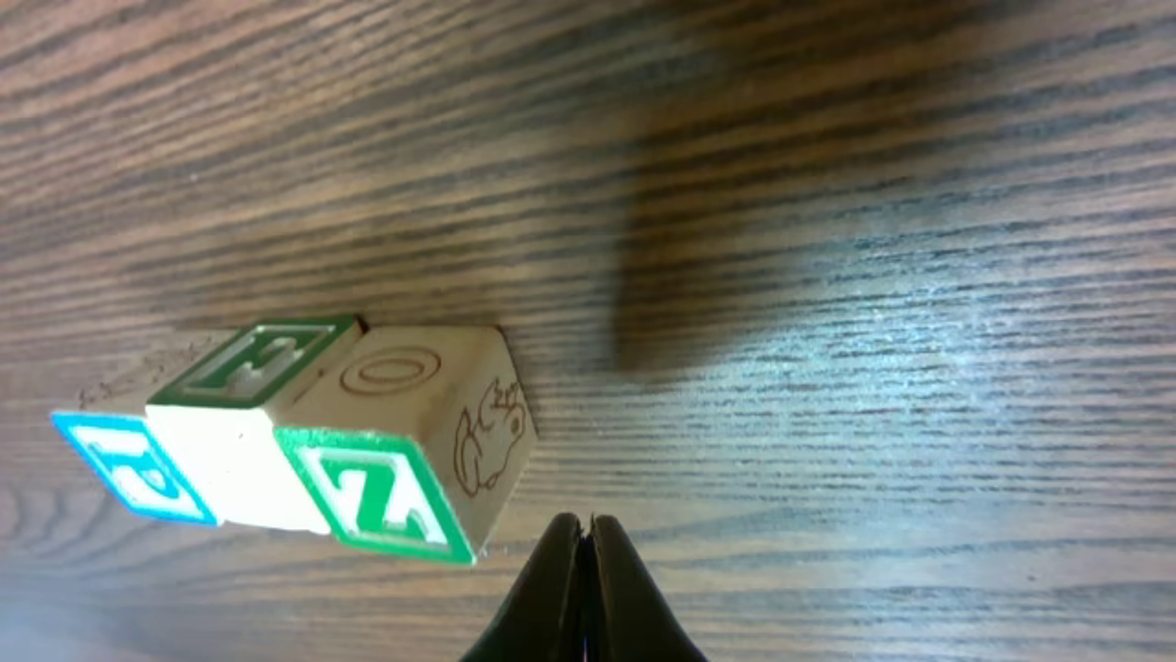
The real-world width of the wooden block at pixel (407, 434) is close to 0.044 metres.
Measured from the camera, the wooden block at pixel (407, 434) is 0.088 metres away.
